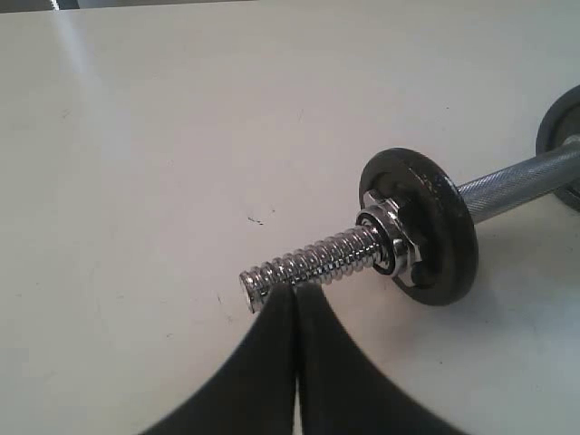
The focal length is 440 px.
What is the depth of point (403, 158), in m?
0.215
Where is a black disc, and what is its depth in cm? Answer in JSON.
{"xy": [401, 172], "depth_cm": 21.4}
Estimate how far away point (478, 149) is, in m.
0.357
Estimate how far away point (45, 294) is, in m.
0.255
